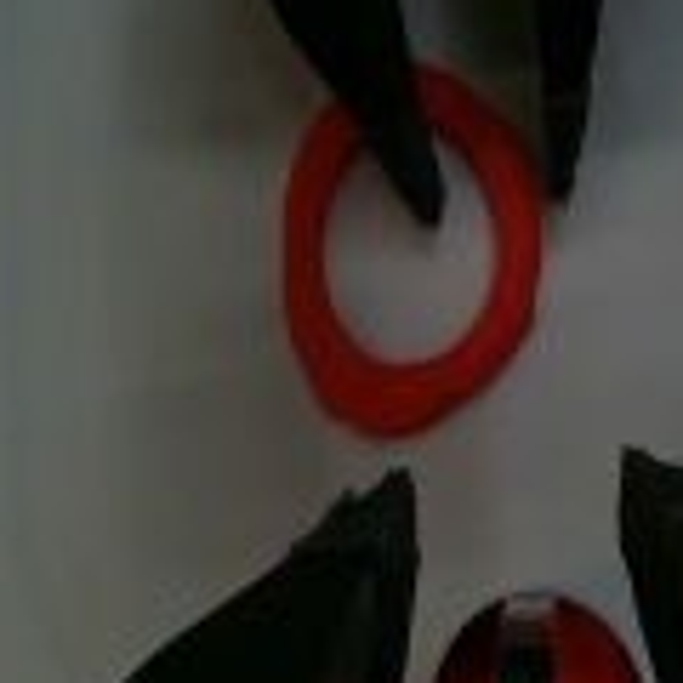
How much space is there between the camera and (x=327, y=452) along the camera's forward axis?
24.2 cm

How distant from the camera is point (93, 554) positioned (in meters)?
0.255

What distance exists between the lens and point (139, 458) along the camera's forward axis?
10.08 inches

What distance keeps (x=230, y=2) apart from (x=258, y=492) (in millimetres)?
109

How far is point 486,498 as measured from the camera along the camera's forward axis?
228 mm

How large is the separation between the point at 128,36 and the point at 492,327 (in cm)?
13.2

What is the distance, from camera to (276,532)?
242 millimetres

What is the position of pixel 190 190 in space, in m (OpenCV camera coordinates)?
(-0.042, -0.032, 0.266)

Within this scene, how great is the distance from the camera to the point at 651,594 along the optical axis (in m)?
0.124

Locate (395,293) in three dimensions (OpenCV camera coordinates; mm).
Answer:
(15, -10, 244)

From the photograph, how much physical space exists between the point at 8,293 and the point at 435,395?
131 millimetres

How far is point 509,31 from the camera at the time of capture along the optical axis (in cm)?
24.8

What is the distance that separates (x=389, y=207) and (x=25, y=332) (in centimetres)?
11.0

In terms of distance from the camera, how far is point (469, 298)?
0.782 feet

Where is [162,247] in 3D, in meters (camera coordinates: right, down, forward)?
(-0.050, -0.020, 0.265)

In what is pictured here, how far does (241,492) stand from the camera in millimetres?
246

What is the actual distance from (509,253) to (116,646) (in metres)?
0.132

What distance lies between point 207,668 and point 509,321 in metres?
0.152
